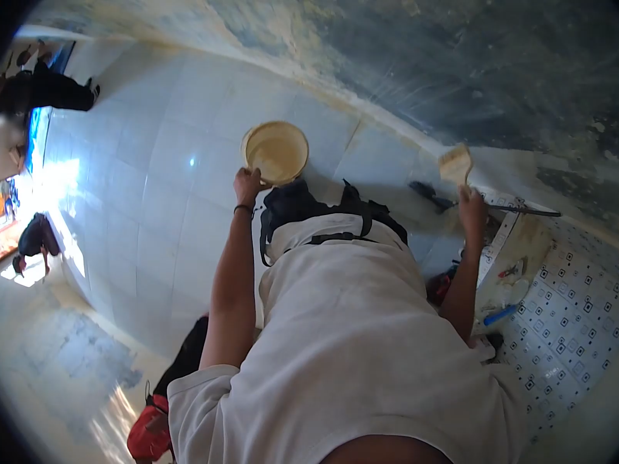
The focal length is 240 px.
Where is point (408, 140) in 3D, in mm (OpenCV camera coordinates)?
(559, -529, 1206)

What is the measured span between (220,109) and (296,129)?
2.862ft

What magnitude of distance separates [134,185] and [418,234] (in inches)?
78.49

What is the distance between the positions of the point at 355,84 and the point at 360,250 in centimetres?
77.9

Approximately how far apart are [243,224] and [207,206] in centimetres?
107.1

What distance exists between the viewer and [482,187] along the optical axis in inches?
43.59

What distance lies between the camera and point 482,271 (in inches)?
36.91

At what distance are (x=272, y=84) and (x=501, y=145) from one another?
3.795ft

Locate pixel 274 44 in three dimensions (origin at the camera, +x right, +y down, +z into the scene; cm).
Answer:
(-15.2, -73.5, 71.8)

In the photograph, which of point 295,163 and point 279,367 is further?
point 295,163

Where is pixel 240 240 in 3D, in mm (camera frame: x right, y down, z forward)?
(-140, 16, 468)

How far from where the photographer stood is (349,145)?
124.7cm

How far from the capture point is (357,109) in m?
1.163

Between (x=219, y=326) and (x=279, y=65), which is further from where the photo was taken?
(x=279, y=65)

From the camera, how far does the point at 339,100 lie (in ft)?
3.722

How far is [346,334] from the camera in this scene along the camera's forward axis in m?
0.215

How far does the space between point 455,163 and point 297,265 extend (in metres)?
0.465

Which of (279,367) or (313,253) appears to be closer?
(279,367)

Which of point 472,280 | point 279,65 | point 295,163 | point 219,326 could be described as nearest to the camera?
point 219,326

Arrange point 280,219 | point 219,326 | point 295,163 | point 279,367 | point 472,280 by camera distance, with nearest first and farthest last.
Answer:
point 279,367
point 219,326
point 472,280
point 280,219
point 295,163

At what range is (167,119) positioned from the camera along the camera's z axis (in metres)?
1.201

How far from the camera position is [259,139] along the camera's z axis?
2.466 feet

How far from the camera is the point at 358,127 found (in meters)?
1.211
